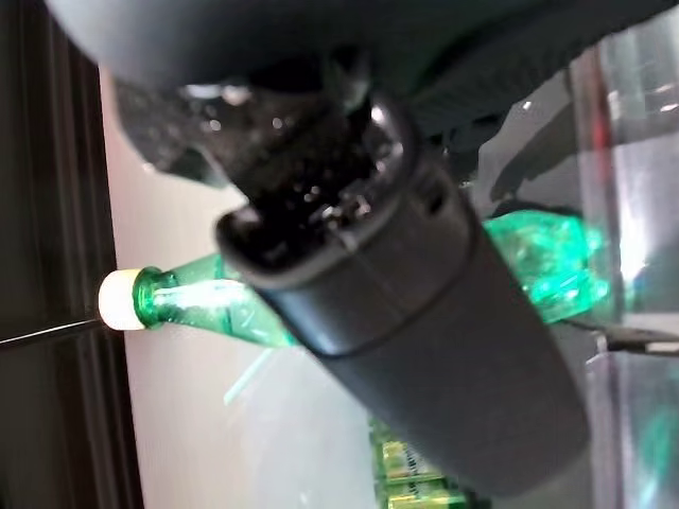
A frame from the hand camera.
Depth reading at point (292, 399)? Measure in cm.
43.4 centimeters

